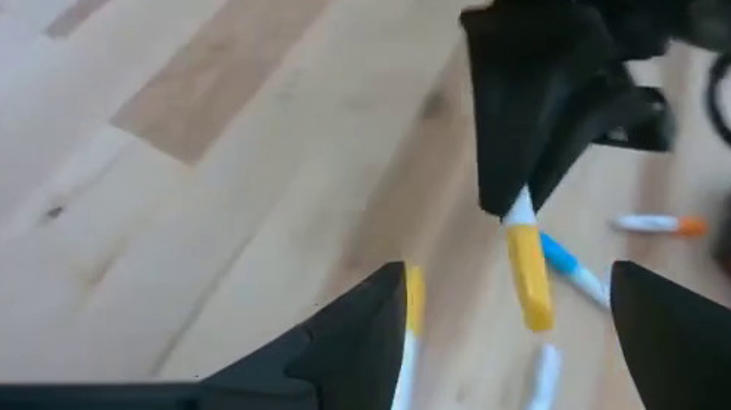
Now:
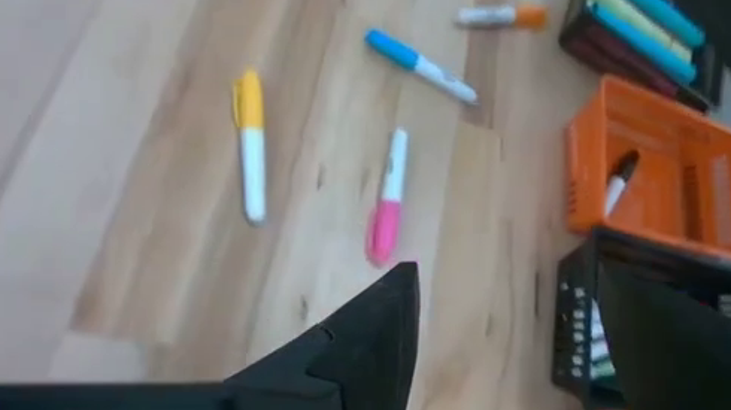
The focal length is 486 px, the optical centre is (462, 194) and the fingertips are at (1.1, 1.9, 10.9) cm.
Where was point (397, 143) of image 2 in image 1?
[546, 365]
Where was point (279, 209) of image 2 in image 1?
out of view
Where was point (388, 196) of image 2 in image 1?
out of view
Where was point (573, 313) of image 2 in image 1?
out of view
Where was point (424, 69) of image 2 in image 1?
[579, 275]
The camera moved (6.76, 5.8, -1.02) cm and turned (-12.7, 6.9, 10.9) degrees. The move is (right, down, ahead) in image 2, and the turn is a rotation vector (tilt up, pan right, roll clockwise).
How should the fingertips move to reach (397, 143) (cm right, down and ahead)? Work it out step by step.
In image 1: (546, 365)
Lens distortion: small
Corrected for the turn = (546, 365) rotated by (12.7, -6.9, -10.9) degrees = (503, 238)
Shift in x = 503 - 397 = 106 px
Pixels from centre = 503 - 462 = 41 px
Depth = (focal length * move right - pixels from centre * move ahead) / shift = (486 * 6.76 - 41 * (-1.02)) / 106 = (3285.36 - (-41.82)) / 106 = 3327.18 / 106 = 31.4 cm
Right of the camera = (x - centre x) * depth / focal length = (397 - 462) * 31.4 / 486 = -4.2 cm
Down from the camera = (y - centre y) * depth / focal length = (143 - 194) * 31.4 / 486 = -3.3 cm
Offset = (right, down, depth) - fingertips = (-4.2, -3.3, 31.4) - (1.1, 1.9, 10.9) = (-5.3, -5.2, 20.5) cm
Between the fingers? no
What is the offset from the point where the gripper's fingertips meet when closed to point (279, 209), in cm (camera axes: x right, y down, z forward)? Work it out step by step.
In image 1: out of view, so can't triangulate
Depth by eye ≈ 27.6 cm
Right of the camera = (x - centre x) * depth / focal length = (279 - 462) * 27.6 / 486 = -10.4 cm
Down from the camera = (y - centre y) * depth / focal length = (209 - 194) * 27.6 / 486 = 0.9 cm
Offset = (right, down, depth) - fingertips = (-10.4, 0.9, 27.6) - (1.1, 1.9, 10.9) = (-11.5, -1.0, 16.7) cm
Between the fingers? no
